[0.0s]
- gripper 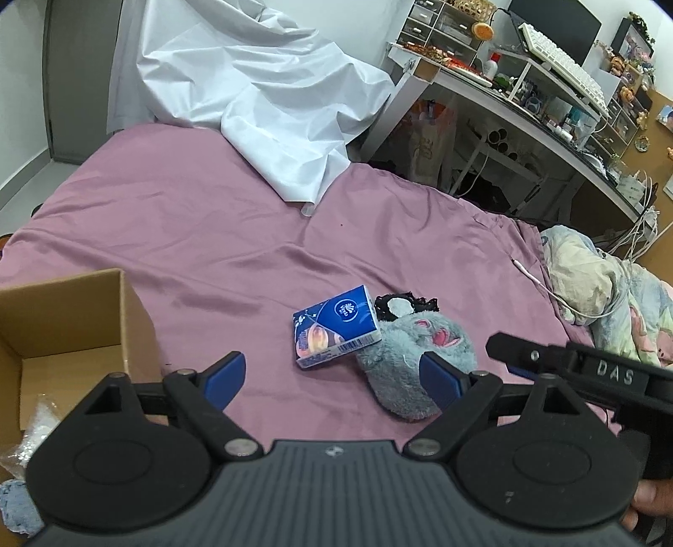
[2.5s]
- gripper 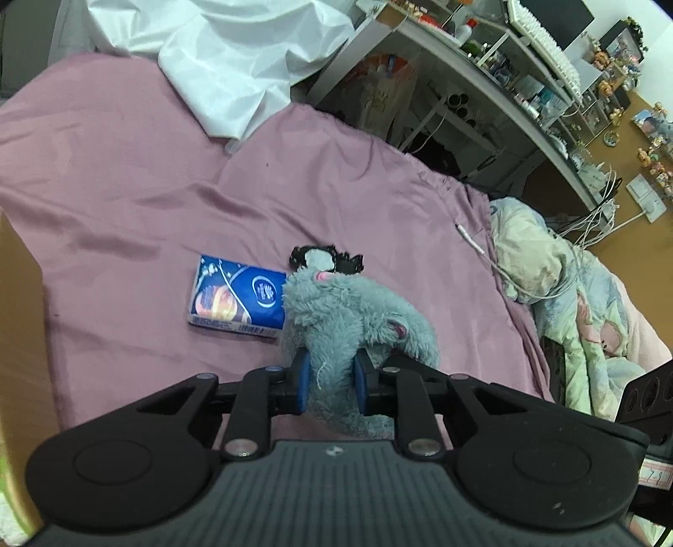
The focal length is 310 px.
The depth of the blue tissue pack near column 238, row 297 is 22.0 centimeters.
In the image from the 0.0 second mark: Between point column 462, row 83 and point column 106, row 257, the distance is 60.6 centimeters.
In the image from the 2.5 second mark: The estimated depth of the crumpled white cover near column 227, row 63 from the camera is 43.3 centimeters.
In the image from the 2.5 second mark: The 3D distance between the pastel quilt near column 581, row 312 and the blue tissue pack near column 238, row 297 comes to 63.3 centimeters.
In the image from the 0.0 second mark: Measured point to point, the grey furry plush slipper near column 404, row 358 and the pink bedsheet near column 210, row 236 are 24.7 centimeters apart.
